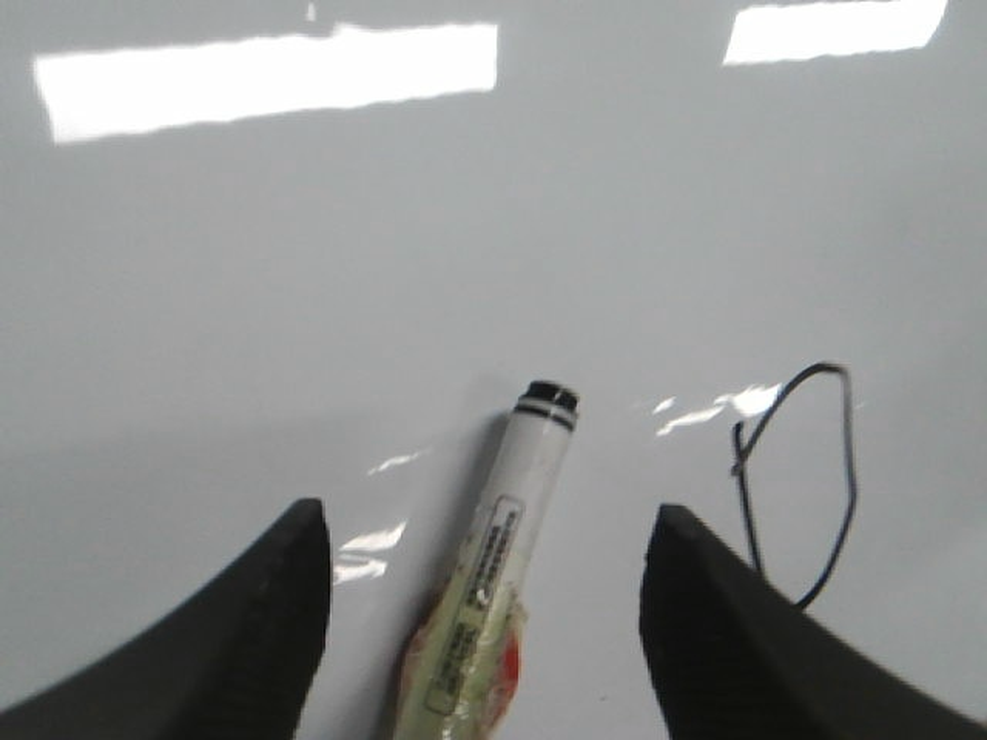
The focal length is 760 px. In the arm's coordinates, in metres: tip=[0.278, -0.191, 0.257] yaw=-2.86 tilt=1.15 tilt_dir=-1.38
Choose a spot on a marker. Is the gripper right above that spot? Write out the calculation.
Marker: pixel (503, 563)
Going straight down, the gripper lands at: (418, 700)
Offset right in the image: about 0.014 m
Offset up in the image: about 0.024 m
Image right, in the arm's axes = (cos(yaw), sin(yaw)) = (cos(-2.86), sin(-2.86)) = (-0.961, -0.278)
Image up, in the arm's axes = (-sin(yaw), cos(yaw)) = (0.278, -0.961)
Move = offset right * image right + offset up * image up = 0.014 * (-0.961, -0.278) + 0.024 * (0.278, -0.961) = (-0.007, -0.027) m
New position = tip + move = (0.278, -0.191) + (-0.007, -0.027) = (0.271, -0.218) m
Length of the move = sqrt((-0.007)^2 + (-0.027)^2) = 0.028 m
Lined up (within 0.02 m)? 0.028 >= 0.02, so no
